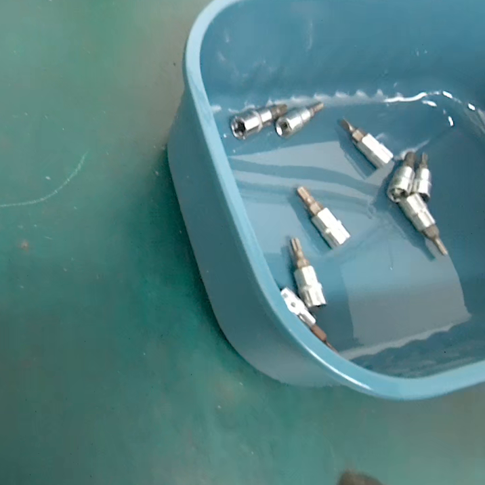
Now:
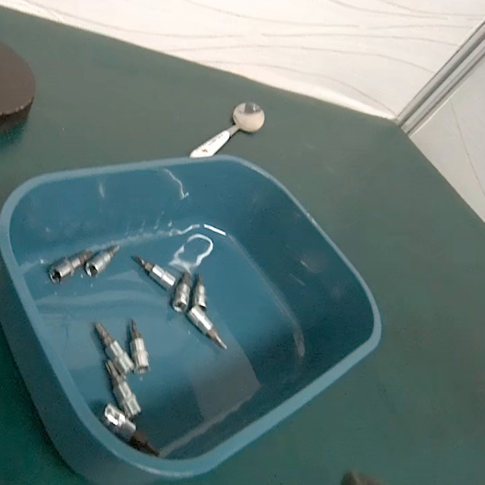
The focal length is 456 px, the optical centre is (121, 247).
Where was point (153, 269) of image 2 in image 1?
[363, 140]
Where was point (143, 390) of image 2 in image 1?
[329, 281]
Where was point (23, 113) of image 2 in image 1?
out of view
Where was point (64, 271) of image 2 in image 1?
[250, 124]
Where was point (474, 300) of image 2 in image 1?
out of view
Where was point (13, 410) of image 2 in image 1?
[173, 269]
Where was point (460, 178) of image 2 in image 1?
out of view
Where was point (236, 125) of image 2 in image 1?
out of view
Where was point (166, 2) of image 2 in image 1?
out of view
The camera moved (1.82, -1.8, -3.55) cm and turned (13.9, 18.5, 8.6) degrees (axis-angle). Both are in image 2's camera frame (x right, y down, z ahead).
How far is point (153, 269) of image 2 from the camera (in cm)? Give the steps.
Same point in image 1: (363, 140)
Lens distortion: small, but non-square pixels can throw off triangulation
Estimated depth ~ 31.9 cm
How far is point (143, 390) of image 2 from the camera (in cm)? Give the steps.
Same point in image 1: (329, 281)
Lens distortion: small, but non-square pixels can throw off triangulation
Estimated depth ~ 26.6 cm
